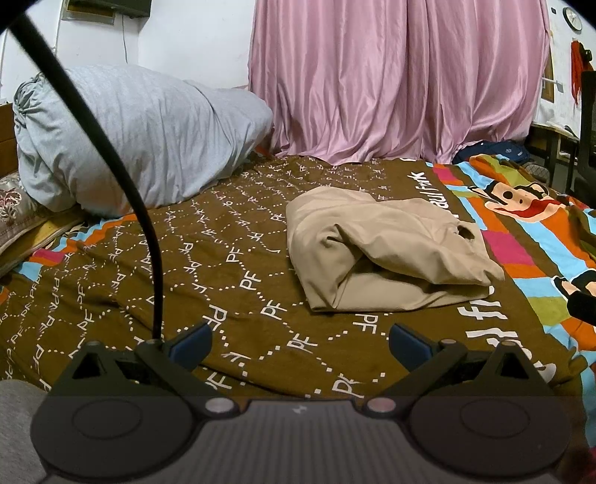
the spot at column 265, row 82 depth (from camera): 1.25m
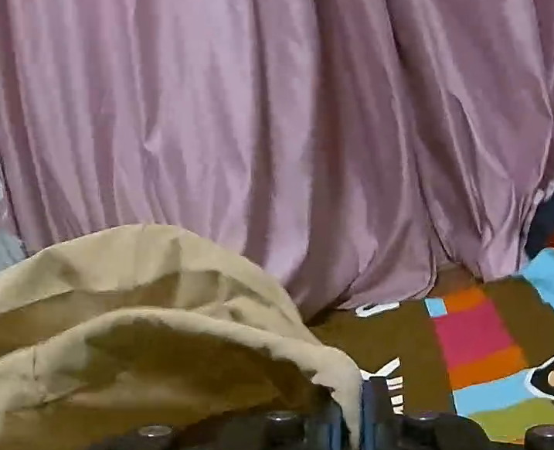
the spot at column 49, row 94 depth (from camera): 1.16m
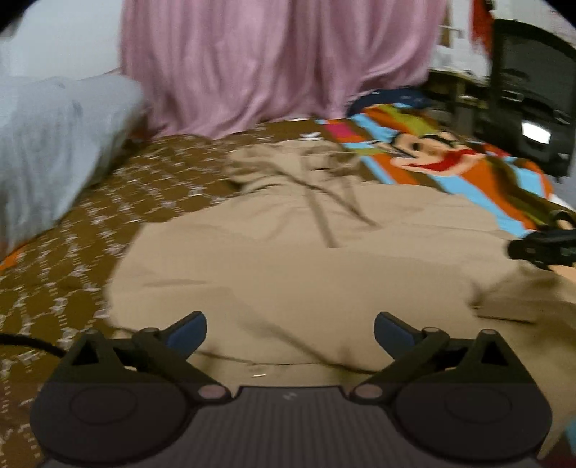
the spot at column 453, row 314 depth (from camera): 0.24m
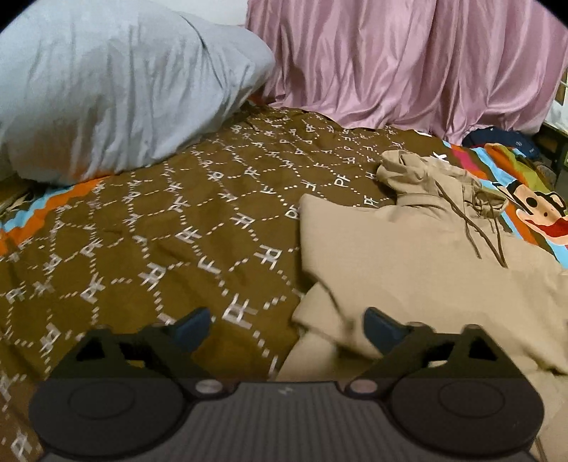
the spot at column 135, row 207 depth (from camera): 0.36m
